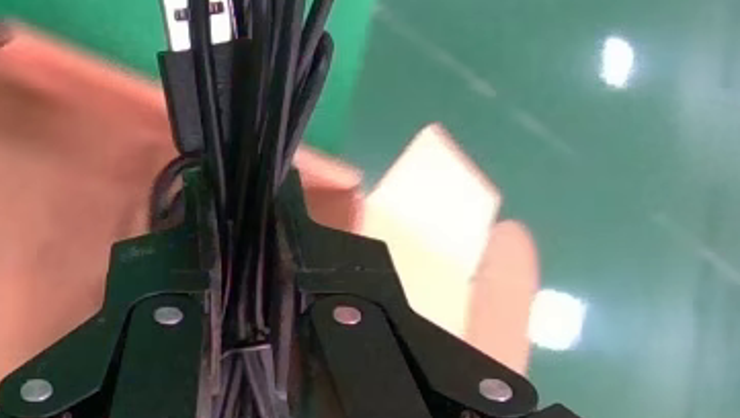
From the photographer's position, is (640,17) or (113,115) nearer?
(113,115)

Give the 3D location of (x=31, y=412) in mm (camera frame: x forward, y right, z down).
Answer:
(93, -37, 22)

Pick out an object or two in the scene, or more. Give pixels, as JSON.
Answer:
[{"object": "thin black cable", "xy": [249, 107]}, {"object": "silver USB plug", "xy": [179, 25]}]

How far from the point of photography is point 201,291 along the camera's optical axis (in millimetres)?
116

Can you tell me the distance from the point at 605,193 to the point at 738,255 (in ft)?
0.73

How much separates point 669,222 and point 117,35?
19.14 inches

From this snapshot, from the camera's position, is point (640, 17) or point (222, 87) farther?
point (640, 17)

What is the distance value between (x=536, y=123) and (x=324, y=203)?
0.811ft

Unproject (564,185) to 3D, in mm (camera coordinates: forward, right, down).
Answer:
(597, 118, -15)

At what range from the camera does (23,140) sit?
11.99 inches

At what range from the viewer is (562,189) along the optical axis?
23.40 inches

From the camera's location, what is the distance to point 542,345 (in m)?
0.58

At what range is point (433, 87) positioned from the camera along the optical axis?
19.56 inches

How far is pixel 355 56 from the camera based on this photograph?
44.9cm

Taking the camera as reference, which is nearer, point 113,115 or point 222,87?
point 222,87

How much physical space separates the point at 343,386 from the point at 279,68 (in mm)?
56

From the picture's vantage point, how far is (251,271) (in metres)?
0.14

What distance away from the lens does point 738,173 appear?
0.80 metres
